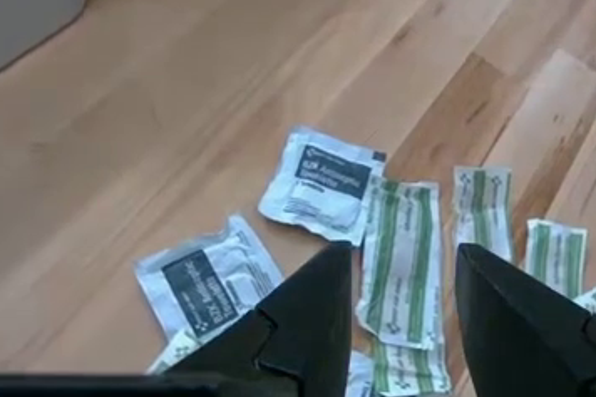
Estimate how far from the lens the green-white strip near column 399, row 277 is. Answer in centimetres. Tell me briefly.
Somewhere near 26.1 cm.
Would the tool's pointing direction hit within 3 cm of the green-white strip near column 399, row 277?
no
